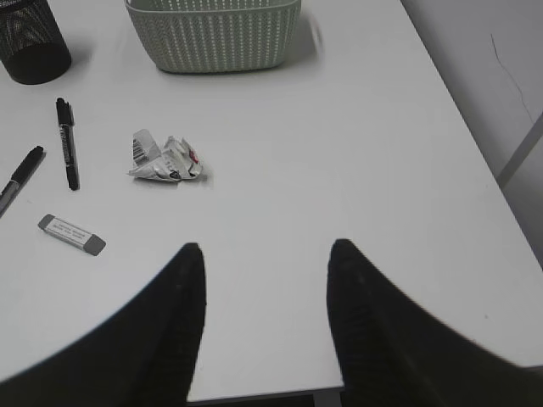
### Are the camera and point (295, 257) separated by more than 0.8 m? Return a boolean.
False

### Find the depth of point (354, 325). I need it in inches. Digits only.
3.7

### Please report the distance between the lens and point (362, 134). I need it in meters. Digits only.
0.449

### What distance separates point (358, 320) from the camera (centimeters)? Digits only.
9.1

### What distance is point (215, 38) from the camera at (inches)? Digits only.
18.3

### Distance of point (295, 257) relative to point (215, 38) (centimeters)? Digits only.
26.3

